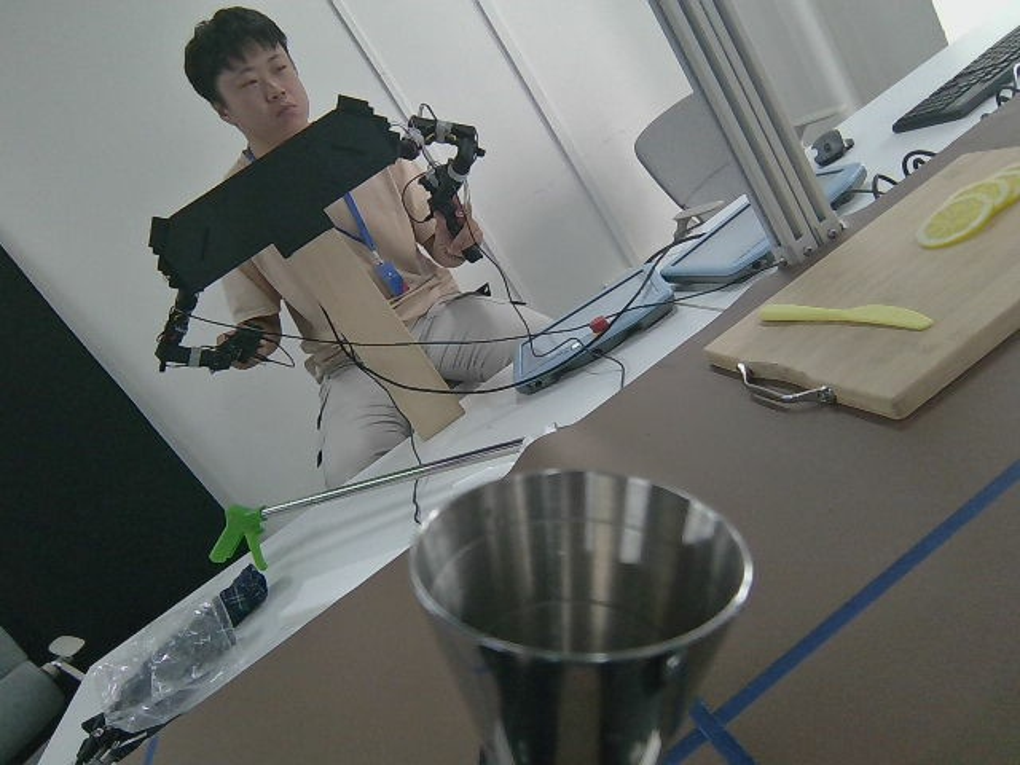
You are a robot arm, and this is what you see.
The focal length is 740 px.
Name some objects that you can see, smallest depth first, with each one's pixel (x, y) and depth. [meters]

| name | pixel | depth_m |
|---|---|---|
| wooden cutting board | [969, 289] | 0.508 |
| yellow plastic knife | [870, 314] | 0.546 |
| lemon slice | [996, 188] | 0.582 |
| lemon slice | [963, 215] | 0.583 |
| clear plastic bag | [188, 652] | 0.947 |
| green grabber tool | [244, 523] | 1.212 |
| black keyboard | [992, 70] | 1.219 |

